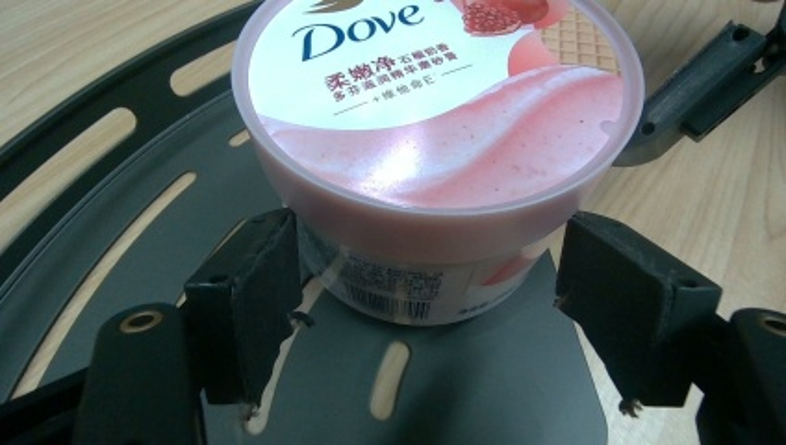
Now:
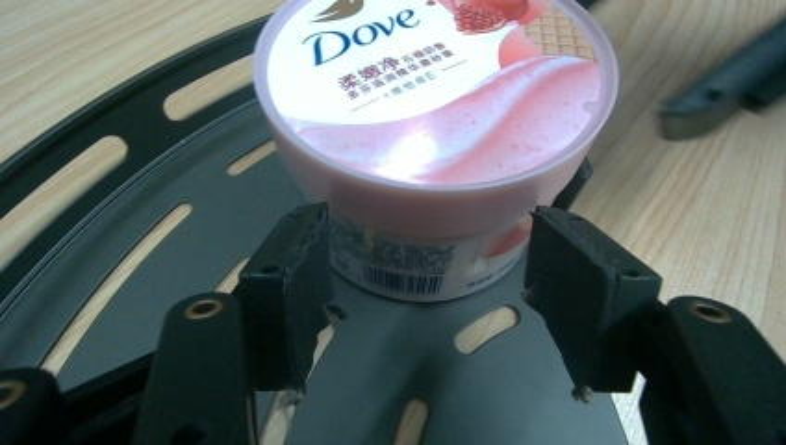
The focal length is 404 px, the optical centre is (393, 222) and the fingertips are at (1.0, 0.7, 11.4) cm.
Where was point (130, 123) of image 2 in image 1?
[139, 96]
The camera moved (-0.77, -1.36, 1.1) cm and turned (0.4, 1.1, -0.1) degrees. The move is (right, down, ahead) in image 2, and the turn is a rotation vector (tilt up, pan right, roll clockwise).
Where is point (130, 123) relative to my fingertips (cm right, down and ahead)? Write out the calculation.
In image 1: (139, 96)
Lens distortion: small
With the camera's turn undone = (139, 96) rotated by (-0.4, -1.1, 0.1) degrees = (129, 97)
Shift in y = 97 - 123 = -26 px
Pixels from centre = 97 - 222 = -125 px
Depth = (focal length * move down - pixels from centre * move ahead) / shift = (404 * (-1.36) - (-125) * 1.1) / (-26) = (-549.44 - (-137.5)) / (-26) = -411.94 / (-26) = 15.8 cm
Right of the camera = (x - centre x) * depth / focal length = (130 - 393) * 15.8 / 404 = -10.3 cm
Down from the camera = (y - centre y) * depth / focal length = (123 - 222) * 15.8 / 404 = -3.9 cm
Offset = (right, down, depth) - fingertips = (-10.3, -3.9, 15.8) - (1.0, 0.7, 11.4) = (-11.3, -4.6, 4.4) cm
Would closing now pinch that exact spot? no
